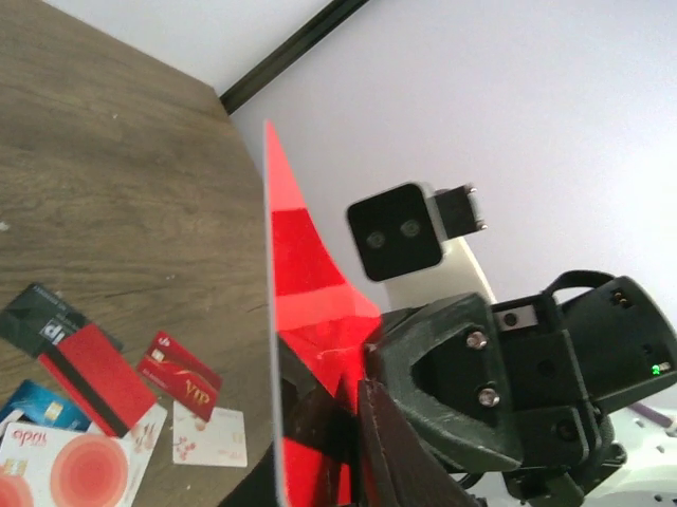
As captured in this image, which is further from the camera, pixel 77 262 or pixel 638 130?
pixel 638 130

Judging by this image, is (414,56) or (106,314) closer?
(106,314)

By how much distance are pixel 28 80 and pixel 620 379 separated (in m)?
0.562

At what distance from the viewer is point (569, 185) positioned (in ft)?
2.164

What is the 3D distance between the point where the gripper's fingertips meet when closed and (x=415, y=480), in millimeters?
42

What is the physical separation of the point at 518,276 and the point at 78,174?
2.083ft

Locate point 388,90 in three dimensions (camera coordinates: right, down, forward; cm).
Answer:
(8.5, -30.8, 76.2)

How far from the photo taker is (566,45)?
0.657 meters

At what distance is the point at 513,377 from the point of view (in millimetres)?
168

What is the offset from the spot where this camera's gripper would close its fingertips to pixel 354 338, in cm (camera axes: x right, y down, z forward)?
(0.3, -1.3, 1.8)

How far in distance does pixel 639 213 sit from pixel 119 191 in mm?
717

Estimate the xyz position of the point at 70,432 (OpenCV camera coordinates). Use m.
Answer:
(-0.189, 0.121, 0.283)

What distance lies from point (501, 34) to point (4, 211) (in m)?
0.733

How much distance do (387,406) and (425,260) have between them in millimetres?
127

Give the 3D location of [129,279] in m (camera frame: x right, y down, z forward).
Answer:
(-0.206, 0.021, 0.397)

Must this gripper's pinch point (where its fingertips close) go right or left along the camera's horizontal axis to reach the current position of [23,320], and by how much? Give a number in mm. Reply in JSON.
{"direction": "left", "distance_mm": 232}

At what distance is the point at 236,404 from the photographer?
0.432m

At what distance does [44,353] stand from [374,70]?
0.690 meters

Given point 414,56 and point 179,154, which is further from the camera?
point 414,56

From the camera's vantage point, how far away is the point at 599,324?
21.4 centimetres

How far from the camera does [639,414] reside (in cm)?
30.0

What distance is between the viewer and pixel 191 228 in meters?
0.523

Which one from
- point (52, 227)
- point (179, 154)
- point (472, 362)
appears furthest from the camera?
point (179, 154)

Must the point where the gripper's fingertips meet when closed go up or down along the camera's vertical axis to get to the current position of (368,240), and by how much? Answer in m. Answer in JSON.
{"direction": "up", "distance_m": 0.043}

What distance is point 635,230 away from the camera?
0.627m

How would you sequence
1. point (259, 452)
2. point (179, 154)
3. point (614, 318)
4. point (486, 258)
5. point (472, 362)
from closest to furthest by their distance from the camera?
point (472, 362)
point (614, 318)
point (259, 452)
point (179, 154)
point (486, 258)

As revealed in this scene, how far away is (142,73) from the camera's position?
0.615 metres
